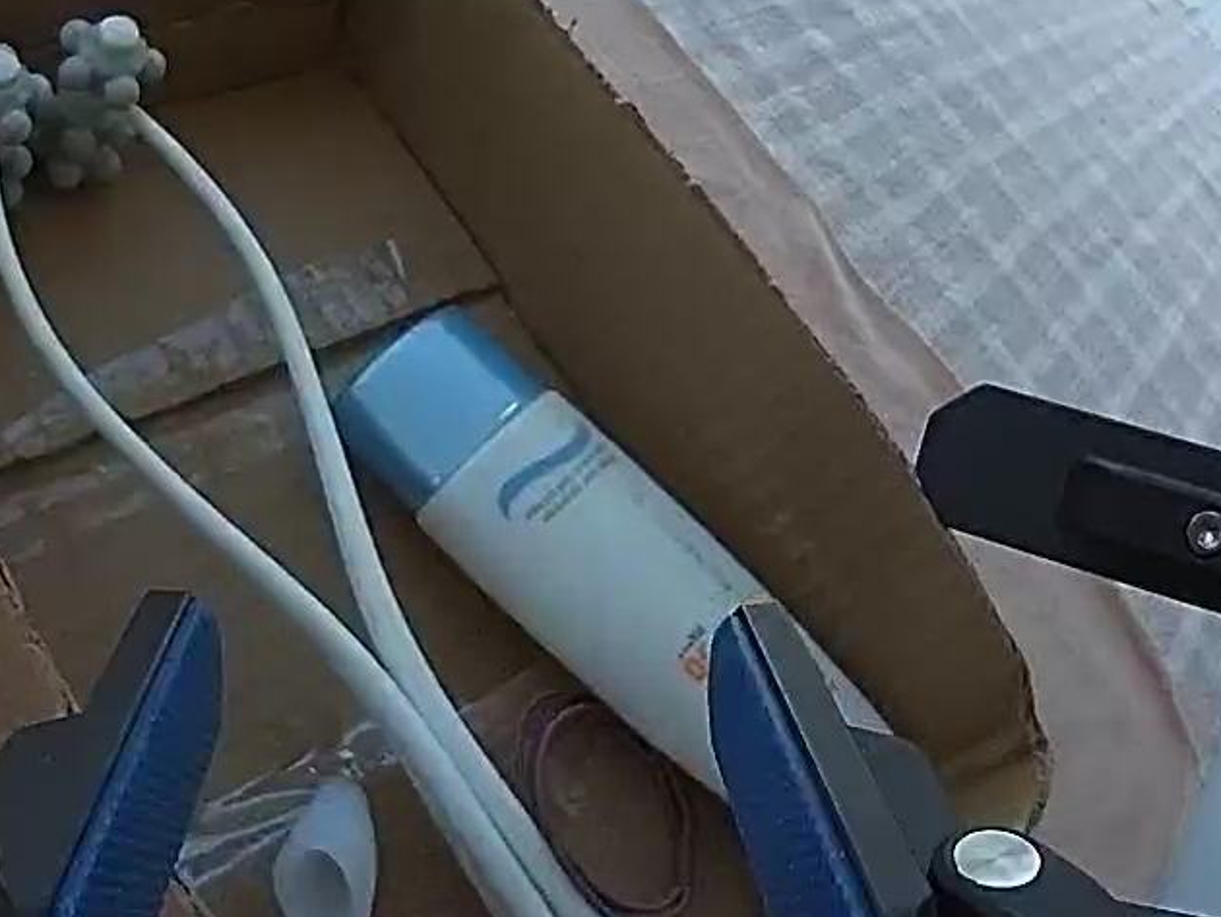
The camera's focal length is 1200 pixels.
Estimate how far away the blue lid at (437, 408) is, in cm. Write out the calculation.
Actual span ~ 2.9 cm
Endpoints: (382, 349), (477, 451)
Span in pixels = sqrt((477 - 382)**2 + (451 - 349)**2) = 139 px
Distance = focal length * actual span / span in pixels = 1200 * 2.9 / 139 = 25.0 cm
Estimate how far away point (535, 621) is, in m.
0.235
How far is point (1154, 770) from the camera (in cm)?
31.9
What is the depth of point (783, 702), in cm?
9.9
